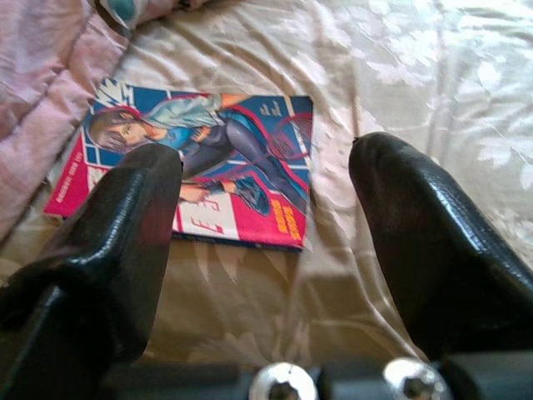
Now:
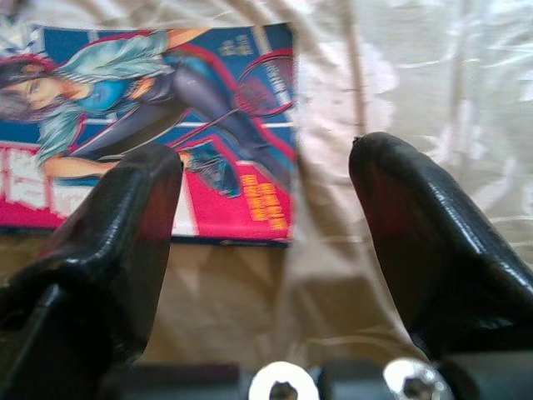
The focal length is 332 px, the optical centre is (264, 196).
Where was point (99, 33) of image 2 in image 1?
[171, 92]
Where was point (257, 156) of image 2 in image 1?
[282, 187]
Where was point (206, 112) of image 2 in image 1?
[247, 154]
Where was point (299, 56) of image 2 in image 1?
[315, 116]
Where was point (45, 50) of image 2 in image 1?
[134, 103]
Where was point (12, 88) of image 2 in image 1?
[113, 129]
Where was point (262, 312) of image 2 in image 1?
[280, 298]
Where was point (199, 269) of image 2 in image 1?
[237, 264]
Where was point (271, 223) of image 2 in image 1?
[290, 235]
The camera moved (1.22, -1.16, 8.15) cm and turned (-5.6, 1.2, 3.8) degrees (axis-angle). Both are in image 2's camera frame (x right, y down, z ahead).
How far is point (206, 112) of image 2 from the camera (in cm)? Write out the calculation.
Same point in image 1: (247, 154)
Lens distortion: small
Without the rotation = (247, 154) rotated by (5.6, -1.2, -3.8) degrees = (236, 122)
Disparity in x = 236 - 206 = 30 px
Pixels from centre = 236 - 264 = -28 px
Depth = (focal length * move right - pixels from centre * move ahead) / disparity = (332 * 1.22 - (-28) * 8.15) / 30 = (405.04 - (-228.2)) / 30 = 633.24 / 30 = 21.1 cm
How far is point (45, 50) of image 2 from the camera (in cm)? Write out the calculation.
Same point in image 1: (134, 103)
Lens distortion: small
Without the rotation = (134, 103) rotated by (5.6, -1.2, -3.8) degrees = (114, 75)
Disparity in x = 114 - 45 = 69 px
Pixels from centre = 114 - 264 = -150 px
Depth = (focal length * move right - pixels from centre * move ahead) / disparity = (332 * 1.22 - (-150) * 8.15) / 69 = (405.04 - (-1222.5)) / 69 = 1627.54 / 69 = 23.6 cm
